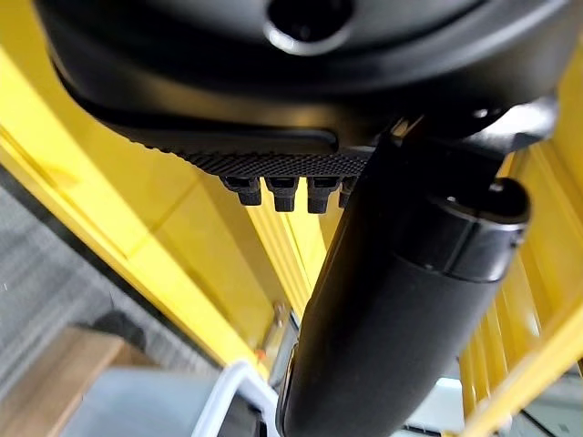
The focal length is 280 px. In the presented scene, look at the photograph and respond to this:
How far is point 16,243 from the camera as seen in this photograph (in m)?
0.542

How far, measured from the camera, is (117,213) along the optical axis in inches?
21.66

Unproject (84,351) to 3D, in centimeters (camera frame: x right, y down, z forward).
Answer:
(-45.0, 25.0, 56.7)

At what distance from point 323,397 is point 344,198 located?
109mm

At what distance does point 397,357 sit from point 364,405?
0.019 meters

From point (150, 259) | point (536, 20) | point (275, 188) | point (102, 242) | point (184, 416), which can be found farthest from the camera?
point (150, 259)

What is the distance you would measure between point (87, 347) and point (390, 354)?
2.386ft

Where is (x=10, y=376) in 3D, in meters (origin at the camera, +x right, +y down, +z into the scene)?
(-0.570, 0.285, 0.526)

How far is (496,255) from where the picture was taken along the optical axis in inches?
1.99

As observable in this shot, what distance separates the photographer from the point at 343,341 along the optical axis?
6.4 centimetres

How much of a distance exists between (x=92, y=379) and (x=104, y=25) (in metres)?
0.687

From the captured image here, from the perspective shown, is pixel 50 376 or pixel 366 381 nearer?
pixel 366 381

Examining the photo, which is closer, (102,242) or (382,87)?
(382,87)

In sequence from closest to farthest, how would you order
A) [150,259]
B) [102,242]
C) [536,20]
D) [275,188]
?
[536,20] → [275,188] → [102,242] → [150,259]

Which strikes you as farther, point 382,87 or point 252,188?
point 252,188

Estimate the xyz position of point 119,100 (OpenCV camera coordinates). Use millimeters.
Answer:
(-32, -23, 49)

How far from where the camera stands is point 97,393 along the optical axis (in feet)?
1.633

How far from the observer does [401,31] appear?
0.039 metres

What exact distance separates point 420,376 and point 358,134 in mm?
55

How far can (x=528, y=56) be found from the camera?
4.0 centimetres

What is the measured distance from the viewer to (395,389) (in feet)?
0.216

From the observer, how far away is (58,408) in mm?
492

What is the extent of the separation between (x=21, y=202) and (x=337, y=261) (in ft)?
2.447
